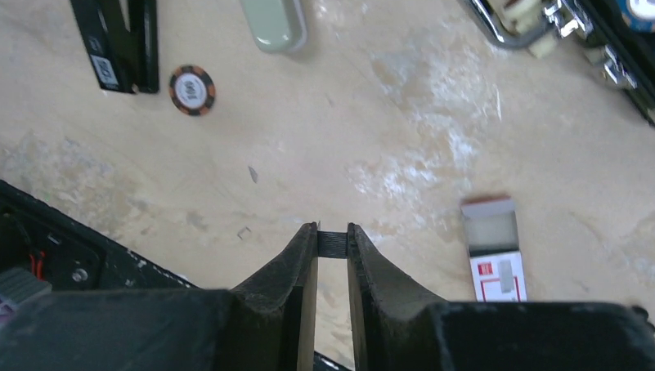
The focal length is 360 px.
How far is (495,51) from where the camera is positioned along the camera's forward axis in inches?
9.18

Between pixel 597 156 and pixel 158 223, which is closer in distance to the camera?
pixel 597 156

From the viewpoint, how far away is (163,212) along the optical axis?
33.6 cm

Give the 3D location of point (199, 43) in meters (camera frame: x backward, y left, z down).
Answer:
(-0.276, 0.099, -0.109)

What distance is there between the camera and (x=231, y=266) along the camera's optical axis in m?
0.339

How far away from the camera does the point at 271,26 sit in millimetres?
222

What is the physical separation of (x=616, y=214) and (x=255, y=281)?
0.278 meters

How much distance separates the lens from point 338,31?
25.1 centimetres

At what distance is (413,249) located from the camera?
292mm

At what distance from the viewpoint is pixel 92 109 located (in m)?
0.316

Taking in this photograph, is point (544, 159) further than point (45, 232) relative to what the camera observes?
No

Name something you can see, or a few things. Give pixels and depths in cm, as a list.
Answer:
- short ribbed strip (333, 245): 14.9 cm

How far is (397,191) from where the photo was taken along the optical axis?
279 mm

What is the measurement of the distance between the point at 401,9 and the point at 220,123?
0.536ft

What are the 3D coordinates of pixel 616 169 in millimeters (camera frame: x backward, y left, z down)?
(-239, -201, -11)

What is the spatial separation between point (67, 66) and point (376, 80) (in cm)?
26.5

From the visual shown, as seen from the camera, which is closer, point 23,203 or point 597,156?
point 597,156

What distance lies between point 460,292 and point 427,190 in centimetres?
9.5
